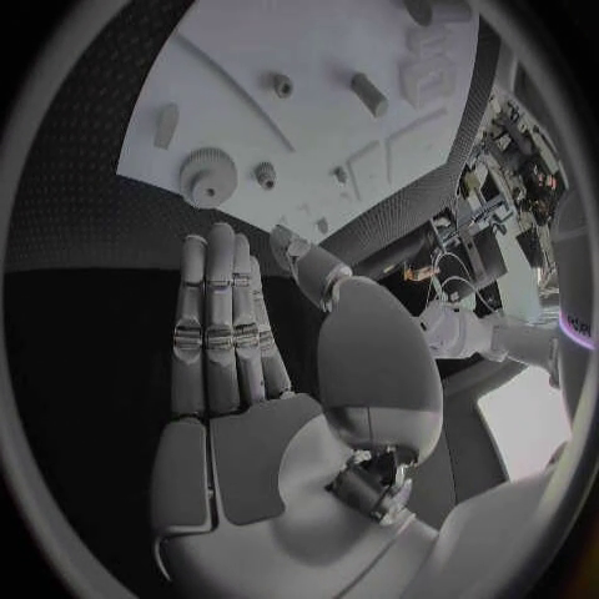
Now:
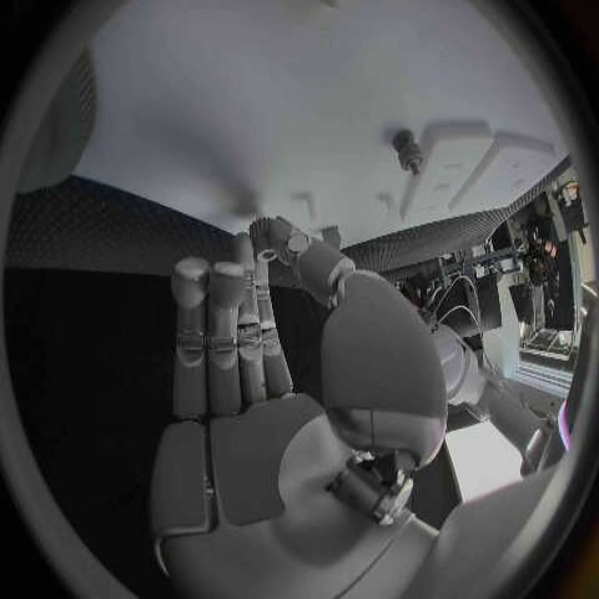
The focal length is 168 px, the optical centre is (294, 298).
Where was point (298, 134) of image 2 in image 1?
[297, 184]
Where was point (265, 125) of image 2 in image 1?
[285, 185]
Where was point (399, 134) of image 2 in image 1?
[336, 169]
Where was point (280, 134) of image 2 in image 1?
[290, 186]
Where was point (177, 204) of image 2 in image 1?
[249, 219]
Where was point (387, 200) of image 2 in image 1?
[346, 195]
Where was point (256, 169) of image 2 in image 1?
[283, 200]
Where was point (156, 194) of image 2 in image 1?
[241, 215]
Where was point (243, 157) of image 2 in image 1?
[278, 197]
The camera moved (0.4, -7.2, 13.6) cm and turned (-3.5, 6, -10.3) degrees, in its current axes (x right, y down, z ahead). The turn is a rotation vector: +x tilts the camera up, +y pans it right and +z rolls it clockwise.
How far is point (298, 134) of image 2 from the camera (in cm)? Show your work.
Same point in image 1: (297, 184)
Lens distortion: too large to triangulate
Depth ~ 6.8 cm
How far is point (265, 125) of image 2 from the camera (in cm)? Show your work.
Same point in image 1: (285, 185)
Lens distortion: too large to triangulate
Depth ~ 6.0 cm
